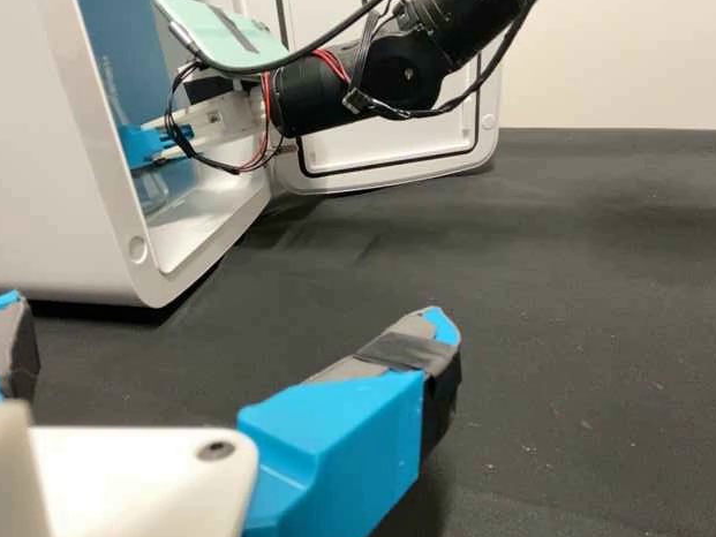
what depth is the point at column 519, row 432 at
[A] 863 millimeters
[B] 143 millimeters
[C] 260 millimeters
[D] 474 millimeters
[C]
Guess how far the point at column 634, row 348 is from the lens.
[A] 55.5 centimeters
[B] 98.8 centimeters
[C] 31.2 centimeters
[C]
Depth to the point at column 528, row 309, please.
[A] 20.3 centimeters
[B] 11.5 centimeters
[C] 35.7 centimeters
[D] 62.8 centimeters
[C]
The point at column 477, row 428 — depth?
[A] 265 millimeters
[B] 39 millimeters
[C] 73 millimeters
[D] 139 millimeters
[A]
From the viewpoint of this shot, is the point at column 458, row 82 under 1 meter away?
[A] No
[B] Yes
[B]
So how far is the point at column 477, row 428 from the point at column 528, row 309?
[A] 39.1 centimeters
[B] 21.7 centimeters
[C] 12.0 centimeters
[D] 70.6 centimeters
[C]
